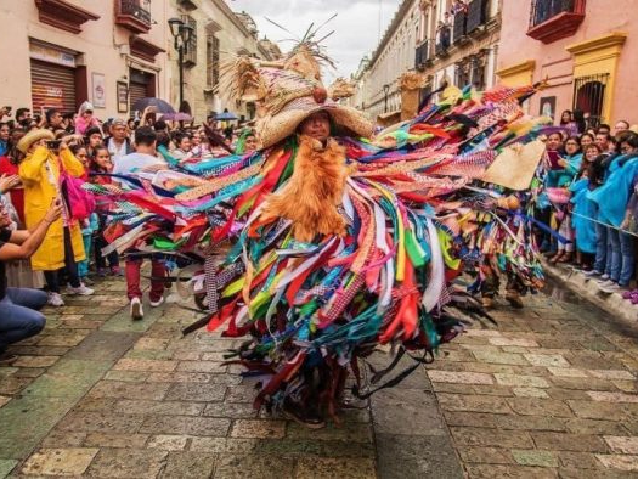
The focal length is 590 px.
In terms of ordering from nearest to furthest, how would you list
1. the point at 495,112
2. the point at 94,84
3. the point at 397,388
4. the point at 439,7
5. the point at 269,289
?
the point at 269,289
the point at 495,112
the point at 397,388
the point at 94,84
the point at 439,7

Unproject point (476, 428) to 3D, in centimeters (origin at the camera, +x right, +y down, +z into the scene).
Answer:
(85, 101, 320)

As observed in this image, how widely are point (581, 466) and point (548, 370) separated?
4.21 feet

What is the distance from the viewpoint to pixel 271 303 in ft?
8.55

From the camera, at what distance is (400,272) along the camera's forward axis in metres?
2.46

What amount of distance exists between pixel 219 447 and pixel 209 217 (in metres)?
1.14

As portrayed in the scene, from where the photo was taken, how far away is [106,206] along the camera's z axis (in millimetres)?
3204

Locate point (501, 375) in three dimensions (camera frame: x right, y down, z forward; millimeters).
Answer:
(1205, 898, 3958)

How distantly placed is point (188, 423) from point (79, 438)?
0.55 m

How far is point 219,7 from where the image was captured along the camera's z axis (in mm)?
27434

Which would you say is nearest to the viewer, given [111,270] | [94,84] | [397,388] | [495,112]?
[495,112]

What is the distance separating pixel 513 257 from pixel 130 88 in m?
13.5

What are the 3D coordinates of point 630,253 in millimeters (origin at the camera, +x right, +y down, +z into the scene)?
(3120, 140, 6044)

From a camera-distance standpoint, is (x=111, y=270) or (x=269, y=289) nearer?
(x=269, y=289)

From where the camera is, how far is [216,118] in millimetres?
16629

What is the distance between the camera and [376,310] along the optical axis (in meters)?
2.49

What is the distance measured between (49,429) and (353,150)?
7.01 ft

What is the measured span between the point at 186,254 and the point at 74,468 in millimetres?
1115

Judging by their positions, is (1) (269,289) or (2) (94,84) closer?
(1) (269,289)

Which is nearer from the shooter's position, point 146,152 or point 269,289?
point 269,289

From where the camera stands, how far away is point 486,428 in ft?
10.5

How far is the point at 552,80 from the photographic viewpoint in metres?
12.8

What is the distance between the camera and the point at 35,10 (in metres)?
10.4
